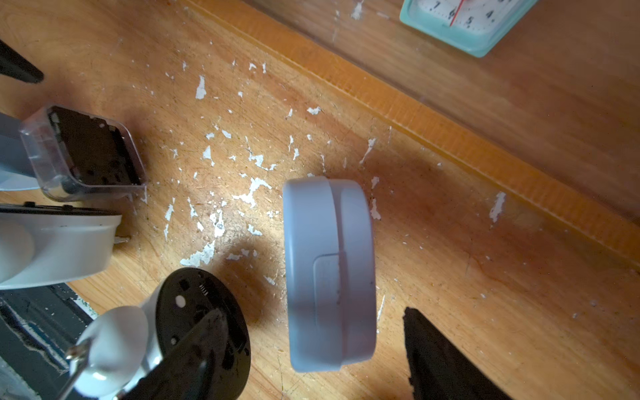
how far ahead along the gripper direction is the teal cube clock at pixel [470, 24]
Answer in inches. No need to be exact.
That'd be 4 inches.

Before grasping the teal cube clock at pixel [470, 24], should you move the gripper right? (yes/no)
Yes.

